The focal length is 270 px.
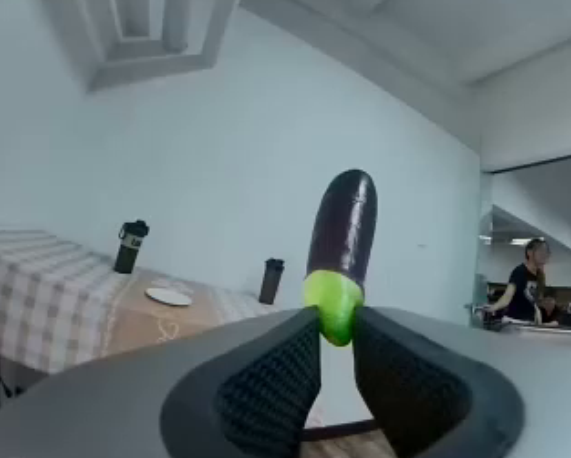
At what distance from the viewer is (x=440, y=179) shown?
2181mm

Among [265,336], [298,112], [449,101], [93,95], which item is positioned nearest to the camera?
[265,336]

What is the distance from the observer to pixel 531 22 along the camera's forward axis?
140.2cm

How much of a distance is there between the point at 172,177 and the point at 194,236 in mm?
317

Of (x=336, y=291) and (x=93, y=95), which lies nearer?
(x=336, y=291)

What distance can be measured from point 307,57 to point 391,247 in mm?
1524

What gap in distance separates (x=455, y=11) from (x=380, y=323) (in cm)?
296.7

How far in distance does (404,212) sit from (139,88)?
1957 mm

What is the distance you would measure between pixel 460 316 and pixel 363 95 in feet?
7.135

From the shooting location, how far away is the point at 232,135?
149.7cm

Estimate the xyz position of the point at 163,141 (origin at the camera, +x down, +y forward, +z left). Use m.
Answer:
(-0.431, 1.371, 0.652)

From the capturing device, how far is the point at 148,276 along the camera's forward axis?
1224mm

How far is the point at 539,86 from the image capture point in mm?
1855

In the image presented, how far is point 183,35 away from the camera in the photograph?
121.9 centimetres

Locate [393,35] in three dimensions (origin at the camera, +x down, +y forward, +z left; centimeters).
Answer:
(-188.5, 211.0, -101.3)

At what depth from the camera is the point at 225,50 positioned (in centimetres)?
146.8

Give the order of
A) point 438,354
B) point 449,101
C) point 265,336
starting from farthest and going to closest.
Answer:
point 449,101
point 265,336
point 438,354

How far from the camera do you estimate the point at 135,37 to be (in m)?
1.280

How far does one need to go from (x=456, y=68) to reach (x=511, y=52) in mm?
672

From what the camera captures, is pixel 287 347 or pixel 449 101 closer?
pixel 287 347

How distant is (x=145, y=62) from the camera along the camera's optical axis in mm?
1311

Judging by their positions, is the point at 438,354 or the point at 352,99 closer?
the point at 438,354

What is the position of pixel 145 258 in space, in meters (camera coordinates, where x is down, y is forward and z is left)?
(0.160, 1.359, 0.691)
